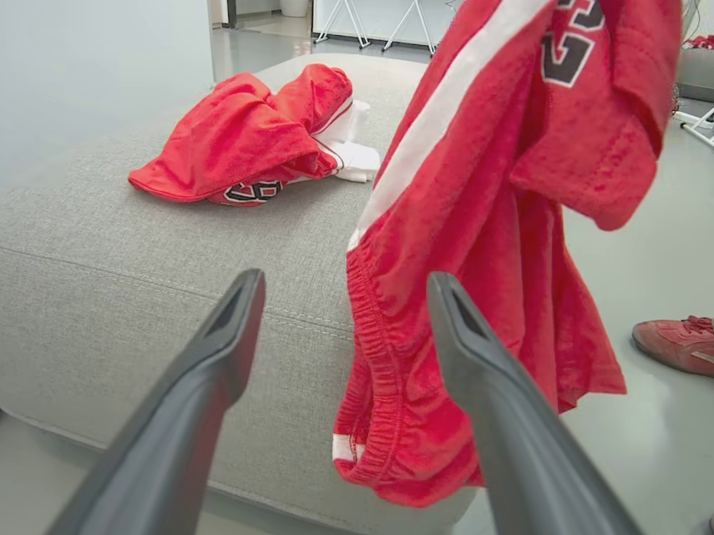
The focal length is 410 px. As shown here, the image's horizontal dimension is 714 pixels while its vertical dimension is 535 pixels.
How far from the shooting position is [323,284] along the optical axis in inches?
12.03

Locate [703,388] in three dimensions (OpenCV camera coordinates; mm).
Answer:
(588, 206, 706)

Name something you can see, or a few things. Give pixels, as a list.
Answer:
- hanging red shorts [491,224]

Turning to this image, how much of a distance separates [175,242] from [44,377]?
183 mm

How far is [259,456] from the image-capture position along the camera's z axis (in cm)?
33.1

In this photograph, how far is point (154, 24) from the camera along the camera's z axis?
89.5 centimetres

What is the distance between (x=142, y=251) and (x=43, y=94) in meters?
0.593

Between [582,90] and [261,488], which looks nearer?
[582,90]

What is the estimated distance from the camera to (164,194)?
0.341 m

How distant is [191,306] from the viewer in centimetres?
29.9

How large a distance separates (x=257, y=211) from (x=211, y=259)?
0.208 ft

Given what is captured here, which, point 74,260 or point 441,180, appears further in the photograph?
point 74,260

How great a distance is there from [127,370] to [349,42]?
388.3 centimetres

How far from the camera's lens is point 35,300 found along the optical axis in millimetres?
317

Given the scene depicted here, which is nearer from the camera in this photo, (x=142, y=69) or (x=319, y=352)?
(x=319, y=352)

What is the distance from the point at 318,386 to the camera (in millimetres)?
290

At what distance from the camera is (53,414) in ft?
1.251

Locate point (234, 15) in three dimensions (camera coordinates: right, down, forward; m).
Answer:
(-1.153, -2.390, 3.732)
